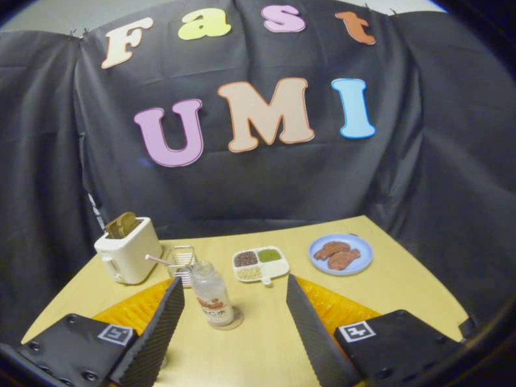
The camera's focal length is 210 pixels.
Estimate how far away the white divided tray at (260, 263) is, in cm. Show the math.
Real size ≈ 15.8 cm
Edge pixels: (234, 271), (287, 262)
Size in the image = sqrt((287 - 234)^2 + (271 - 262)^2) = 54 px
Distance from the camera = focal length * real size / size in the image = 210 * 15.8 / 54 = 61.4 cm
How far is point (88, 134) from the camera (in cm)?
83.7
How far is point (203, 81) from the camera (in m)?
0.734
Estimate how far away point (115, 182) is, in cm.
94.0
